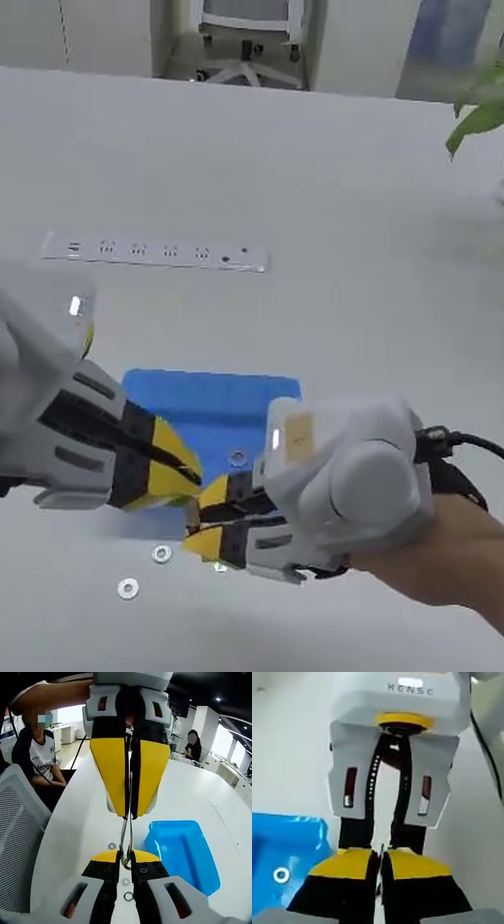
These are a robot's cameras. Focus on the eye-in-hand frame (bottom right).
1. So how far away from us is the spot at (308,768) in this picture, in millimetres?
389
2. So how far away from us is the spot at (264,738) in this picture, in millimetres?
440
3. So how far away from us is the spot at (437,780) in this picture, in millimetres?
167
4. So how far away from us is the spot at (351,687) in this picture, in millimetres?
99
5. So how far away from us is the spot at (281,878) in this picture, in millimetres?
277
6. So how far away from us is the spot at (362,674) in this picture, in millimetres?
97
